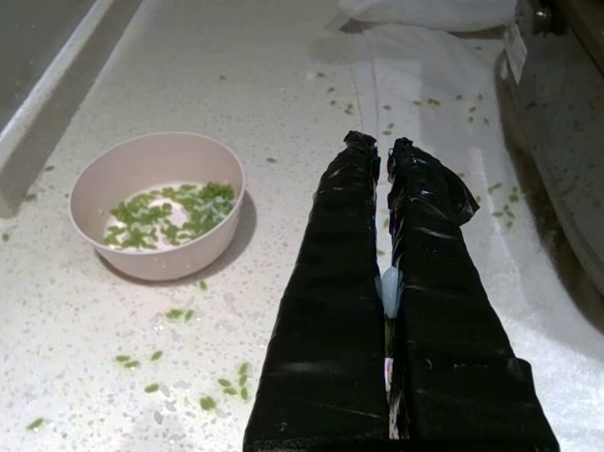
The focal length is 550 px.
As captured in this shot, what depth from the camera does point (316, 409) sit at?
77 mm

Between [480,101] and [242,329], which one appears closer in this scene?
[242,329]

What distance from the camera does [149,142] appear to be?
0.427 metres

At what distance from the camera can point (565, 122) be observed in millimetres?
343

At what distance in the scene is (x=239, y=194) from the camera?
37.6cm

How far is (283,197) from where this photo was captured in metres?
0.448

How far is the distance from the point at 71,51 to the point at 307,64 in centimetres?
23.2

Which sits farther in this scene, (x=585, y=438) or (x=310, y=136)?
(x=310, y=136)

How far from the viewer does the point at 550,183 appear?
375 millimetres

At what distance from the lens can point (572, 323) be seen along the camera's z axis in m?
0.357

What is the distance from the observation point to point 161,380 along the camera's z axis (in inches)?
13.44

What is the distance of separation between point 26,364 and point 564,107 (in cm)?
37.5

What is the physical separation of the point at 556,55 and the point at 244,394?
294mm

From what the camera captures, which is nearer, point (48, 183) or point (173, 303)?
point (173, 303)

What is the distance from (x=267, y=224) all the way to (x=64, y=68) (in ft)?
0.822

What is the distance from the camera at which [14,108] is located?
450mm

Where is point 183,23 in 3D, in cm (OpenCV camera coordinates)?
(-13.7, -23.9, 64.8)

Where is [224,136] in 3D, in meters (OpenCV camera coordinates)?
(-0.069, -0.081, 0.503)

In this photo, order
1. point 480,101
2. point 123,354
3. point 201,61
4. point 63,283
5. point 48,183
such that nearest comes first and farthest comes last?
point 123,354 < point 63,283 < point 48,183 < point 480,101 < point 201,61

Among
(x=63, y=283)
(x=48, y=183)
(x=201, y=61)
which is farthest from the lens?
(x=201, y=61)

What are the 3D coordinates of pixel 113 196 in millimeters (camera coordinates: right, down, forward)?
(-143, -23, 427)

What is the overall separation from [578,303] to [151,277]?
290 millimetres

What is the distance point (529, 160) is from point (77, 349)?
37.8 cm
